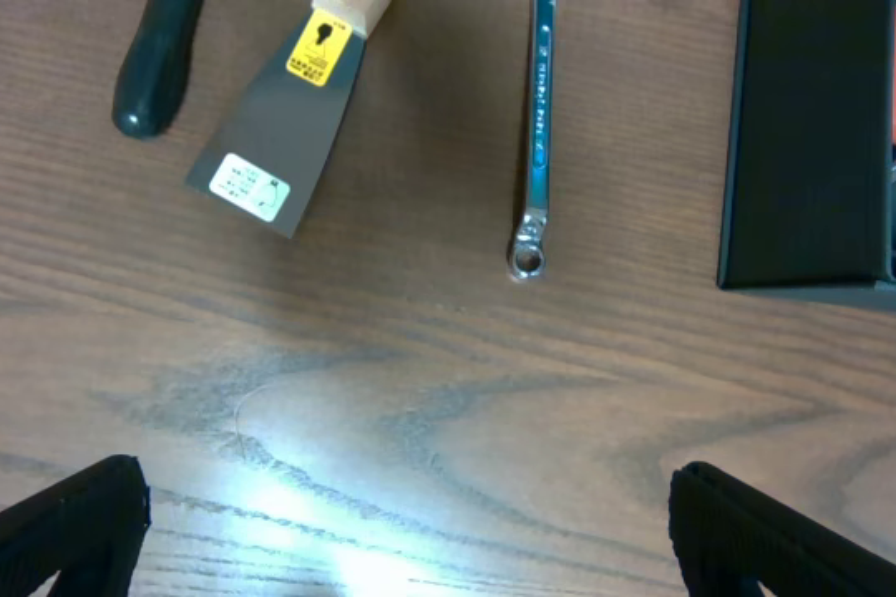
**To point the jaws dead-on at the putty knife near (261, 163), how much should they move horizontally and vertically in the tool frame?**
left 6.3 cm, up 2.4 cm

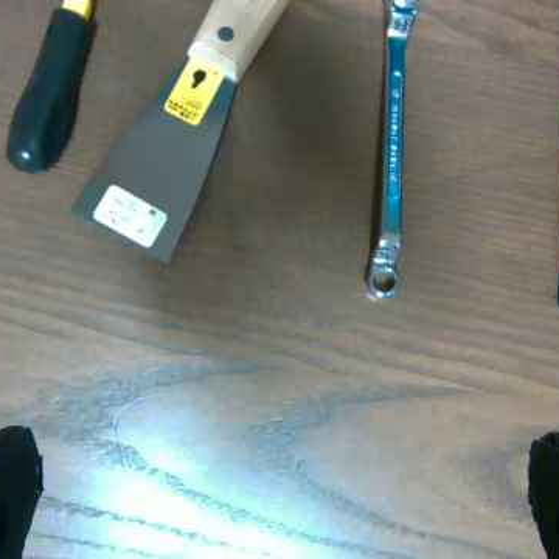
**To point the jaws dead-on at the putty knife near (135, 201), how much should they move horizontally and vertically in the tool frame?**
left 7.0 cm, up 0.2 cm

